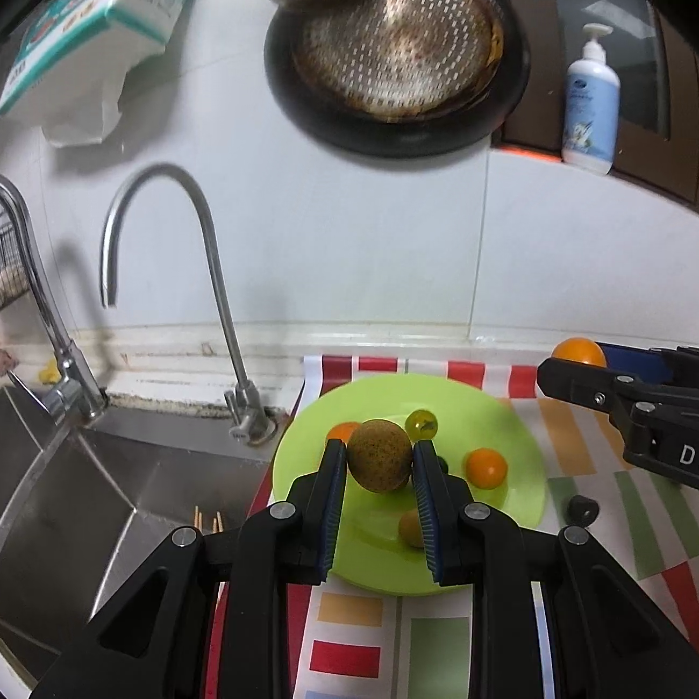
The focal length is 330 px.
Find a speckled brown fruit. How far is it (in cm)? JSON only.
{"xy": [378, 447], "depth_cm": 12.0}
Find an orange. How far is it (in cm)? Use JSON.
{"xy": [485, 466], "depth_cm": 23.3}
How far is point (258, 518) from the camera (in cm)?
7.4
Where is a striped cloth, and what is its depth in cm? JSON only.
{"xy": [366, 644], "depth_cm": 15.0}
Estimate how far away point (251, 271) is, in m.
0.32
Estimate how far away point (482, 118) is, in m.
0.20
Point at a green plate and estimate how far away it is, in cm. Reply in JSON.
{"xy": [372, 559], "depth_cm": 19.0}
